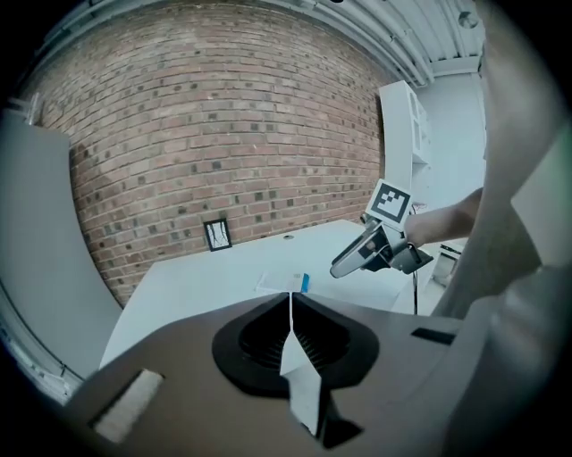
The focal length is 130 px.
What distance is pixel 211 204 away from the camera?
0.60 metres

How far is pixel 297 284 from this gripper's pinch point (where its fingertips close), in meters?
0.32

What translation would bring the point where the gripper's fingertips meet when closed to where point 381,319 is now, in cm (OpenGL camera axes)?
(4.1, 0.5, 5.5)

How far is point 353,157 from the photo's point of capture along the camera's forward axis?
90.6cm

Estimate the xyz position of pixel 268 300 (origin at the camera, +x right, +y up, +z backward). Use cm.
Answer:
(-1.4, -5.2, -8.9)

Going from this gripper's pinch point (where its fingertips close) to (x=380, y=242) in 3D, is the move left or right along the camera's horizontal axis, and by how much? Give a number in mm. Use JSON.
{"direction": "right", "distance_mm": 141}

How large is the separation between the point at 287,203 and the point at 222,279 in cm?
52.5

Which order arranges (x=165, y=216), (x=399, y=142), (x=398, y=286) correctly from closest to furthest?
1. (x=398, y=286)
2. (x=165, y=216)
3. (x=399, y=142)

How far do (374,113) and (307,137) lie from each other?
2.822 ft

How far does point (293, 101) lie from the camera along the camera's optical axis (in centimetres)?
60.5

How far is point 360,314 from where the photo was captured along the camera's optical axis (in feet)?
0.21

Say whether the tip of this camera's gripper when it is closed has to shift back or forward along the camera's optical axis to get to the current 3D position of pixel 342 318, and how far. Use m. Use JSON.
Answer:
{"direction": "back", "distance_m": 0.047}

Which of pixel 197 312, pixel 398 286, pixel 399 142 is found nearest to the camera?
pixel 197 312

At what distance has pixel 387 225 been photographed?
0.586 feet

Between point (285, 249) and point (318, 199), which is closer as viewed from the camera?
point (285, 249)

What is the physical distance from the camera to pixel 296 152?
2.322 ft

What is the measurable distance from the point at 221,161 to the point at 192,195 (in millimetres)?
212

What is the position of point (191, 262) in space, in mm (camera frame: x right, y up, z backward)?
(-442, -166, -535)

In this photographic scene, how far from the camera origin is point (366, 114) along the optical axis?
0.86 metres

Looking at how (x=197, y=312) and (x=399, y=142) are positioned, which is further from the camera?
(x=399, y=142)

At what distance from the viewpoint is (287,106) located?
604 mm

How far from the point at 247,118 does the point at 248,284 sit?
74.1cm

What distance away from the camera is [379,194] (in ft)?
0.61

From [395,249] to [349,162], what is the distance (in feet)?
3.09

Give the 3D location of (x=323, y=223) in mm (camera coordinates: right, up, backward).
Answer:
(253, 23, -923)

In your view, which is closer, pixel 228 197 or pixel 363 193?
pixel 228 197
